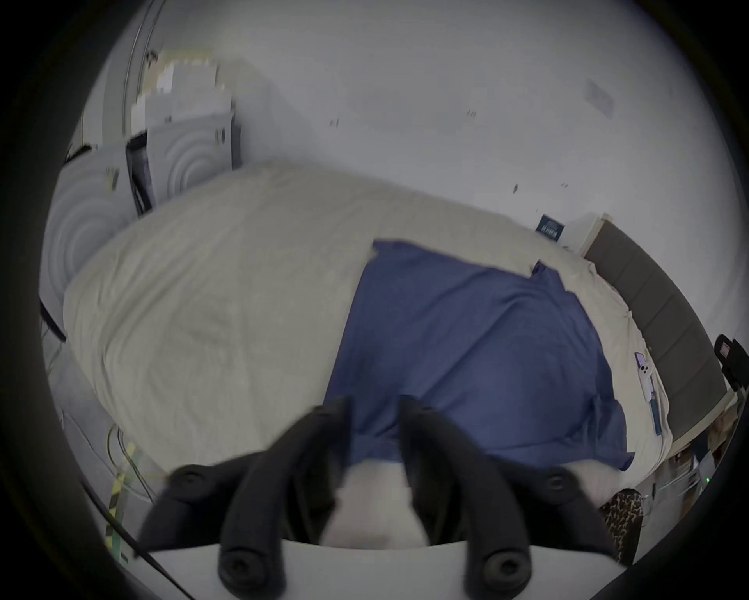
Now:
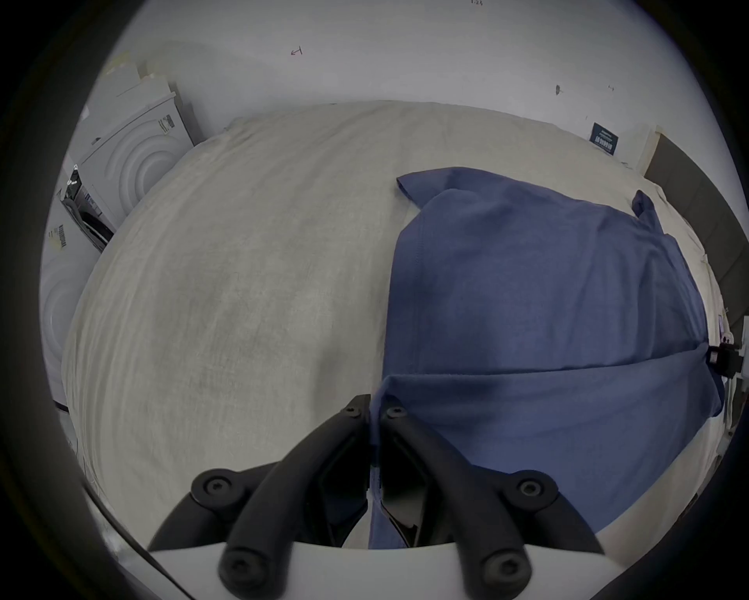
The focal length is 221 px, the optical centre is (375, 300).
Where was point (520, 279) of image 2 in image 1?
[412, 284]
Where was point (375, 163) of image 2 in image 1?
[365, 231]
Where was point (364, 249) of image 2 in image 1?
[354, 265]
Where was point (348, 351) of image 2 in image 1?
[343, 292]
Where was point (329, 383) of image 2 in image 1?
[335, 299]
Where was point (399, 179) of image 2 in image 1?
[374, 241]
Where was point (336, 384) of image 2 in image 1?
[337, 300]
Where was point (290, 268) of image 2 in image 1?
[323, 264]
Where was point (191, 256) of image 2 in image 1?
[264, 245]
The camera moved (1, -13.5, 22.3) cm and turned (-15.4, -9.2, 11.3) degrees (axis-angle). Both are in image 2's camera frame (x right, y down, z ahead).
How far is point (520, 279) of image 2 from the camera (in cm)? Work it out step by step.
Same point in image 1: (412, 284)
Lens distortion: too large to triangulate
Estimated depth: about 13.2 cm
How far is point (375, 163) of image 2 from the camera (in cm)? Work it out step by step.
Same point in image 1: (365, 231)
Lens distortion: too large to triangulate
Estimated depth: about 23.5 cm
